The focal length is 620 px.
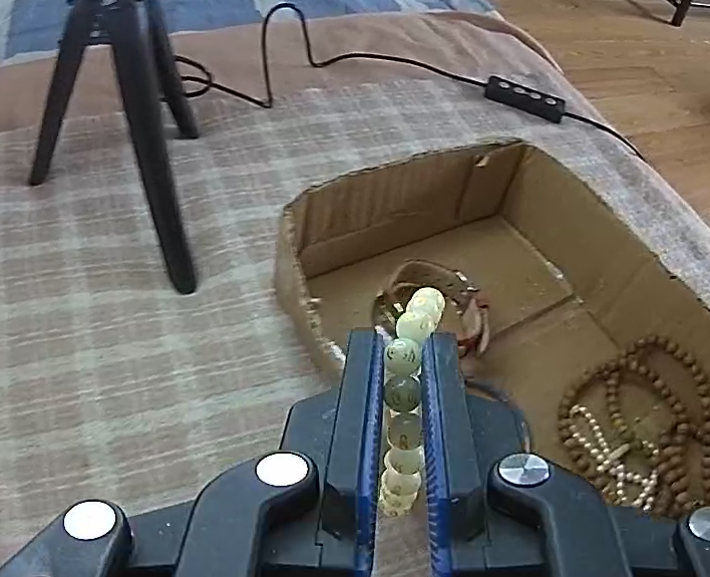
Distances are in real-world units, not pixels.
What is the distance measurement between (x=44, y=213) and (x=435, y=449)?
330mm

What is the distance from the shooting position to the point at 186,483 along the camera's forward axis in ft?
0.860

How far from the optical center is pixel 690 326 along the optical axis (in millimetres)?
292

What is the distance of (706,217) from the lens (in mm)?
963

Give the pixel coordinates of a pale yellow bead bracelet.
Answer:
[408, 392]

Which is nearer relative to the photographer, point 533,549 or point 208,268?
point 533,549

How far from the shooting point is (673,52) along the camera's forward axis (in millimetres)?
1378

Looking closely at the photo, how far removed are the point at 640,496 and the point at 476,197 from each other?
19.8 cm

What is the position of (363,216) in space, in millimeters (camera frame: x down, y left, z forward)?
(-39, -5, 330)

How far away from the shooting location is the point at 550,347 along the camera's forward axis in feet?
1.082

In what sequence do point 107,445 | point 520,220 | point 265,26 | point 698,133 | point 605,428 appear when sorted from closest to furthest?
point 107,445
point 605,428
point 520,220
point 265,26
point 698,133

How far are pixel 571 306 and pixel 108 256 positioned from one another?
269mm

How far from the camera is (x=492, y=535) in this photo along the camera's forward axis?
7.7 centimetres

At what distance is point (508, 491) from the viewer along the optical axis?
0.080 meters

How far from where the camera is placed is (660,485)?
0.270 meters

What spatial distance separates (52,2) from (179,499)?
1.706 feet

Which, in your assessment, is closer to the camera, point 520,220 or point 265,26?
point 520,220

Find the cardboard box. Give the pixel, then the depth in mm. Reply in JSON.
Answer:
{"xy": [633, 278], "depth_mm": 316}

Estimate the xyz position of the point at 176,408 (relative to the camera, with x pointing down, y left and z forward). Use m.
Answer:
(0.059, 0.084, 0.283)
